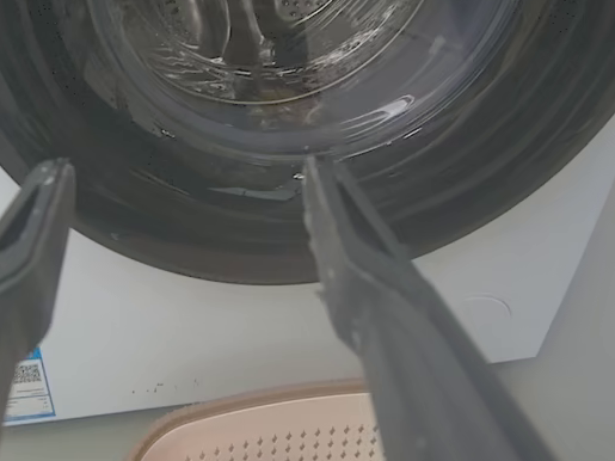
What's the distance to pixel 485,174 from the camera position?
49.5 centimetres
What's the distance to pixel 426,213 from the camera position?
50.2 centimetres
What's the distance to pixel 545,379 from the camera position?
75.5 centimetres
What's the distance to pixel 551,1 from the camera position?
42.5 centimetres
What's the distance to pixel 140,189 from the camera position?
43.7 centimetres
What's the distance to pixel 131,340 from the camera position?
57.4 centimetres
